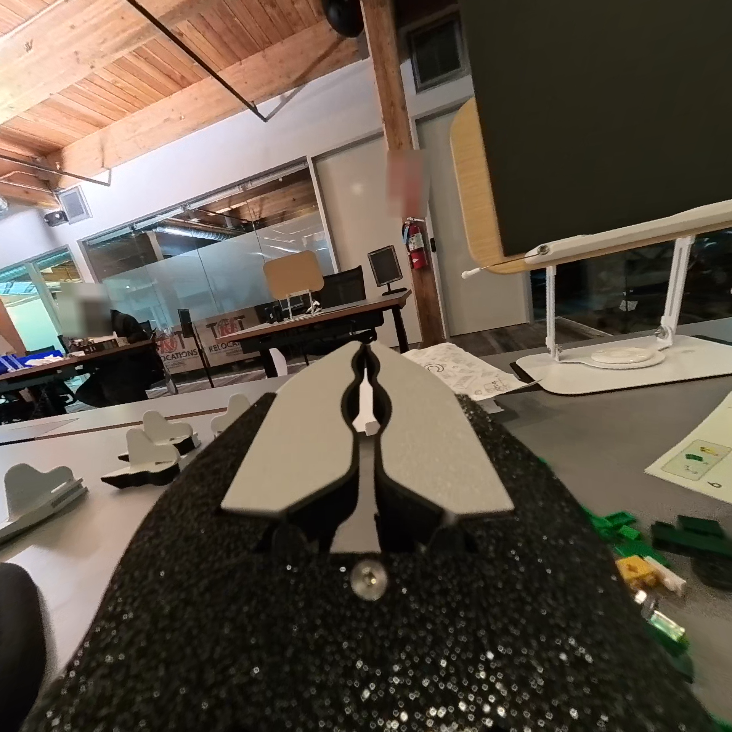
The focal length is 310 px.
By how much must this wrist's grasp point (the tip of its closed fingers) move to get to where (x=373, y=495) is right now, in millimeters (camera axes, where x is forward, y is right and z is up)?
(122, 6, -121)

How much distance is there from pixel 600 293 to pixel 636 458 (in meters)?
3.898

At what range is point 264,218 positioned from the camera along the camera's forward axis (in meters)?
3.994

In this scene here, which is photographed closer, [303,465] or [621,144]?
[303,465]

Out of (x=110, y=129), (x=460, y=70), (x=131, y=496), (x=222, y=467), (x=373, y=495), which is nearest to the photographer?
(x=222, y=467)

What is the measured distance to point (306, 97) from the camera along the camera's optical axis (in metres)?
3.388

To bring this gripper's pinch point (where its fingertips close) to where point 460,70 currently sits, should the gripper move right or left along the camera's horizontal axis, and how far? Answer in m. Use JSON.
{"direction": "right", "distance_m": 0.933}

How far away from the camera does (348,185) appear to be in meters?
3.619

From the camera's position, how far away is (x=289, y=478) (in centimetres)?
7.0

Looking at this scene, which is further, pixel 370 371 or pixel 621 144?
pixel 621 144

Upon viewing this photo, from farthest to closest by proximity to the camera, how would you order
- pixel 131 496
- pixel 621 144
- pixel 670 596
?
1. pixel 621 144
2. pixel 131 496
3. pixel 670 596

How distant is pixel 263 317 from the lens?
431.7 centimetres

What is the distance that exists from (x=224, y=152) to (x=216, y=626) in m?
4.835

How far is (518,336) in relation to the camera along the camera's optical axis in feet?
10.463

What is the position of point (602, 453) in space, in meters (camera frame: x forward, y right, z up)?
(0.253, 0.195, -0.072)

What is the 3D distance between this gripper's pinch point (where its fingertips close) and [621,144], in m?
0.435

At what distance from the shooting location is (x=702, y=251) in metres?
2.555

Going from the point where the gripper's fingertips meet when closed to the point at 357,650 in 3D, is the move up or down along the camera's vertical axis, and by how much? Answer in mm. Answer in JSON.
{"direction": "down", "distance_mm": 48}

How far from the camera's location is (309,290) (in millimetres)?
1869

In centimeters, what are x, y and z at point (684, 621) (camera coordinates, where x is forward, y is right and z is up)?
(13.8, 14.3, -11.5)

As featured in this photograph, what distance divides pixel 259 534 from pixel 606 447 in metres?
0.301

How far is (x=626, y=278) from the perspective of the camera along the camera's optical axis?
8.567ft

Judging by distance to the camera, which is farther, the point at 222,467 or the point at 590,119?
the point at 590,119

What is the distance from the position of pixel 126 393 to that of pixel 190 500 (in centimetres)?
342.5

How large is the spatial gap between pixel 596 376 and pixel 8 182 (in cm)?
619.0

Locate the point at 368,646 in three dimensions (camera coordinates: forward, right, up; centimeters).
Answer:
(4.3, 0.0, -3.9)

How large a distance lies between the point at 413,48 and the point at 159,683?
4.423 meters
